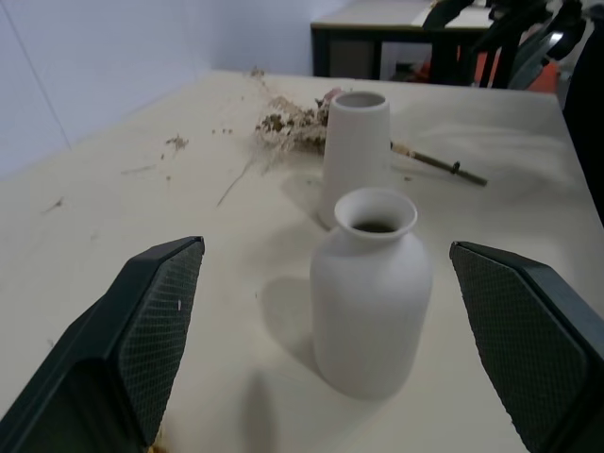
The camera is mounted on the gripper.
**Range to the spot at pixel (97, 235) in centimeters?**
About 43.0 cm.

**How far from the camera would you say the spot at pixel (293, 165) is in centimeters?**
About 52.9 cm.

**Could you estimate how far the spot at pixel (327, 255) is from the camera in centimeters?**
About 21.9 cm.

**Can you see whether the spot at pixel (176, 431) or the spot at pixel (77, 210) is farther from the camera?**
The spot at pixel (77, 210).

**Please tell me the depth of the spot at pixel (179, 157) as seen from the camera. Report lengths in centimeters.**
About 58.4 cm.

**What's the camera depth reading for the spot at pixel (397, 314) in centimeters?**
About 20.7 cm.

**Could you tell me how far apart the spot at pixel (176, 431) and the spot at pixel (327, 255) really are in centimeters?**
About 15.5 cm.

